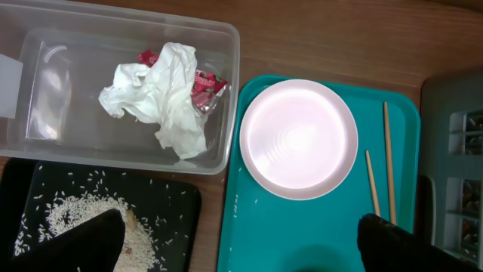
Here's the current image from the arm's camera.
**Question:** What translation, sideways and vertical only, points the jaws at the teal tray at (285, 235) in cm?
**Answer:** right 6.9, then down 23.8

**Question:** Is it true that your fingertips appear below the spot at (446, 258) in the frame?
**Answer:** no

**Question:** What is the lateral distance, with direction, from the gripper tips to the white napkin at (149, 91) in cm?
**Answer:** left 13.0

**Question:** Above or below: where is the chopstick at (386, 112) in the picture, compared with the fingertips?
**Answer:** above

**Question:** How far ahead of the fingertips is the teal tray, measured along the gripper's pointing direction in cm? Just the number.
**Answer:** 20.8

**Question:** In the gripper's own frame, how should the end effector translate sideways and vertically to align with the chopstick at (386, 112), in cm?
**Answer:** right 24.5, then down 7.2

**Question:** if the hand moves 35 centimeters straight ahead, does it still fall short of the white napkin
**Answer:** no

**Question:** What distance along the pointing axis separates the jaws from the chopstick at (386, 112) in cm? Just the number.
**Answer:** 31.8

